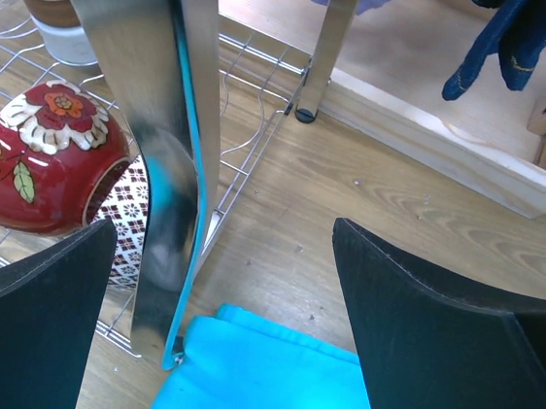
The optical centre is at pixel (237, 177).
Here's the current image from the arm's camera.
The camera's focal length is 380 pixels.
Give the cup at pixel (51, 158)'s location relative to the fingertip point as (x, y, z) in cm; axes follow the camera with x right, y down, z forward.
[-10.6, -3.1, 7.8]
